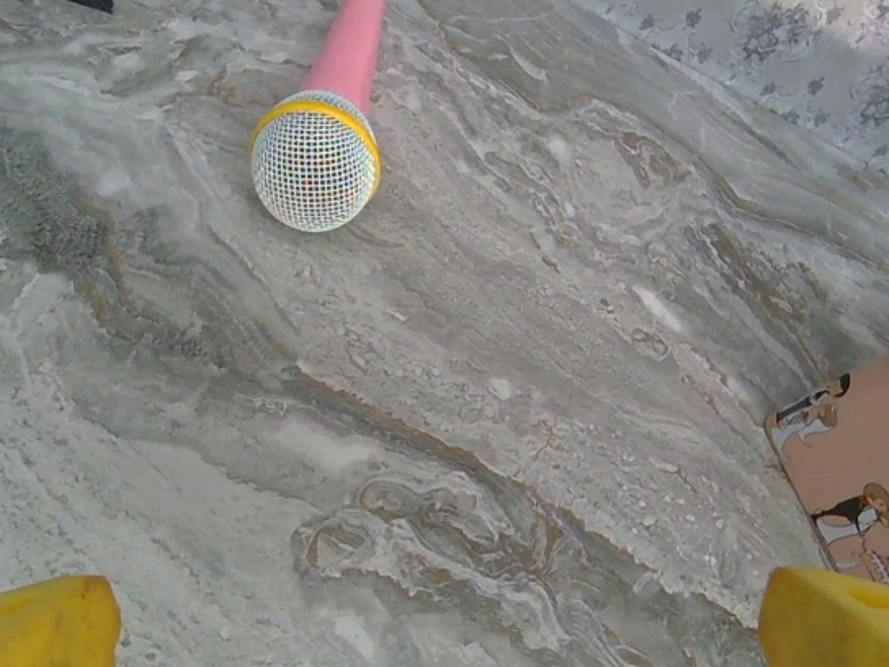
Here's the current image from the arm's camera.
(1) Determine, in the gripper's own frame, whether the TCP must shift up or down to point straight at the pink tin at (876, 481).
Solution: down
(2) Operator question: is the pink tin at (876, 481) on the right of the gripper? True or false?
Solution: true
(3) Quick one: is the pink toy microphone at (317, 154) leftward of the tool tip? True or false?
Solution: true
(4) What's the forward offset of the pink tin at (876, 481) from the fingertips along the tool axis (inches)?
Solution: 6.1 in
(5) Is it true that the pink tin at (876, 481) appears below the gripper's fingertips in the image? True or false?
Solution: false
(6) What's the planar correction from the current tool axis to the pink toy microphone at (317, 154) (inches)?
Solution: 1.7 in left, then 1.6 in up
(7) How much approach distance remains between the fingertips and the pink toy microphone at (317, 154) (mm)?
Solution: 177 mm
